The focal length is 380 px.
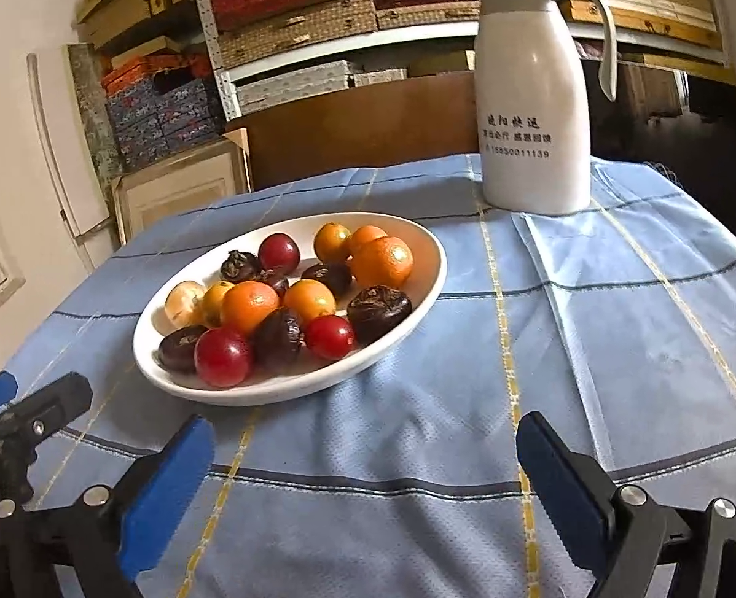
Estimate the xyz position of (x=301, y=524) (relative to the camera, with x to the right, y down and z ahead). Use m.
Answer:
(-0.032, 0.107, 0.154)

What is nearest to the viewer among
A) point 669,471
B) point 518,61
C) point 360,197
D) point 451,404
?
point 669,471

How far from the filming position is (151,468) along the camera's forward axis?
0.247 feet

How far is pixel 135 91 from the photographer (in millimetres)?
1163

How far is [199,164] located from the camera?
118.1 cm

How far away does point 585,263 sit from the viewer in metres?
0.29

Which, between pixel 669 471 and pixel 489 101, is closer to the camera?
pixel 669 471

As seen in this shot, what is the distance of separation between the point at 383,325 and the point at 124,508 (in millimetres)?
189

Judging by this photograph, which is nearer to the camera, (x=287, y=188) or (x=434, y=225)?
(x=434, y=225)

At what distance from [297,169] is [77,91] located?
3.437 feet

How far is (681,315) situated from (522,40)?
0.30 m

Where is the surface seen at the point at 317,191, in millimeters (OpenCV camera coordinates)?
(-81, -175, 596)

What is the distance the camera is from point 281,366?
226 mm

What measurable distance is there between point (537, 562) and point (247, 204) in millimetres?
638

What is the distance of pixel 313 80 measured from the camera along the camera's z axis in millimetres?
1096

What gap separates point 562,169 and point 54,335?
64.6 centimetres

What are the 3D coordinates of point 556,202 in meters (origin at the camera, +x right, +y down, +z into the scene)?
(0.208, -0.108, 0.372)

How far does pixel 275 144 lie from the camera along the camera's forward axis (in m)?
1.17

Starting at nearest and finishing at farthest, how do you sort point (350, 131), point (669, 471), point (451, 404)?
point (669, 471) → point (451, 404) → point (350, 131)

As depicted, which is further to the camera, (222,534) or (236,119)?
(236,119)

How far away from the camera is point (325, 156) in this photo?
115.9 centimetres

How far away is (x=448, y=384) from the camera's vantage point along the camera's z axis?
0.706 ft

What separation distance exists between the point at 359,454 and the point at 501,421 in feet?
0.25
